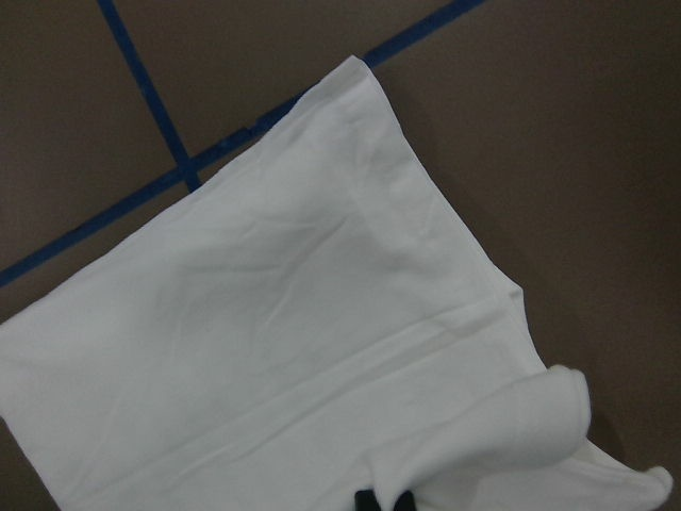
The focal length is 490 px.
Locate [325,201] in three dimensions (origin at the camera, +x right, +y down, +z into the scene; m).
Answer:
(-0.010, -0.032, 0.300)

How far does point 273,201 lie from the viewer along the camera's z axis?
30.8cm

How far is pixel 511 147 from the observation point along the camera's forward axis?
284mm

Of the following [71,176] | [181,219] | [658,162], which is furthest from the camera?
[71,176]

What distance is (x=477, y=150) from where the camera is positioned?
0.29m

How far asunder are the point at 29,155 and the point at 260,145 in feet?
0.57

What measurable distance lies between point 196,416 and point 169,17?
263mm

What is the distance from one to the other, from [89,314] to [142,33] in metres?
0.19

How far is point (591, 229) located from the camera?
275mm

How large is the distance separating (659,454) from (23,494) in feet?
1.36

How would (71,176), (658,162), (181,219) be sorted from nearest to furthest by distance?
1. (658,162)
2. (181,219)
3. (71,176)

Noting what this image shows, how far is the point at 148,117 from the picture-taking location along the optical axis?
32.9 cm

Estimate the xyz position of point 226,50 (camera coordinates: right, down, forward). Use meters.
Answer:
(-0.075, -0.132, 0.318)

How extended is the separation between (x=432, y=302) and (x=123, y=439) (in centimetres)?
22.5

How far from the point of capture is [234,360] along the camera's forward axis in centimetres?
31.4

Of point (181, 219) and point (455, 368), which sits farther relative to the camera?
point (181, 219)

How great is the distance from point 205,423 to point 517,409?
0.21 meters

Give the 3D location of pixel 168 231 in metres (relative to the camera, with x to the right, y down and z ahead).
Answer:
(-0.113, -0.015, 0.321)

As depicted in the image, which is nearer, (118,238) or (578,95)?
(578,95)

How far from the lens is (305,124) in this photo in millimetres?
301

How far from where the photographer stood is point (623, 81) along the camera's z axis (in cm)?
27.4

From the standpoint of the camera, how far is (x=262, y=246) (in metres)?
0.31

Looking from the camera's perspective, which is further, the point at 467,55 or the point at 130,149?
the point at 130,149
